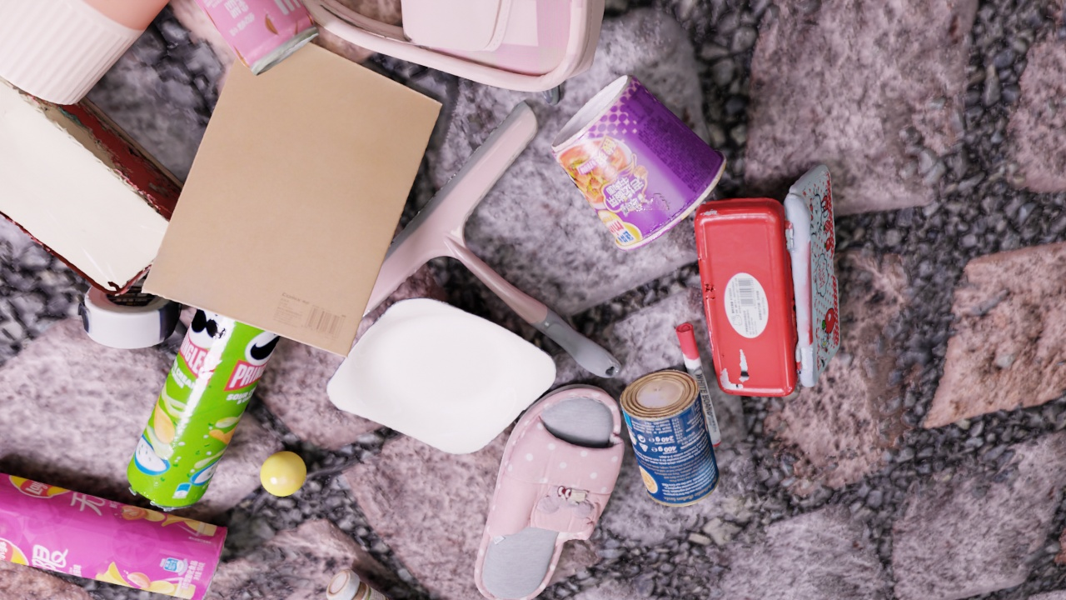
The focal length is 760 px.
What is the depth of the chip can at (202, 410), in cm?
63.1
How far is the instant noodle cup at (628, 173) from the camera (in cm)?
59.1
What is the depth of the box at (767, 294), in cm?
69.8
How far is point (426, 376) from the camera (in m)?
0.649
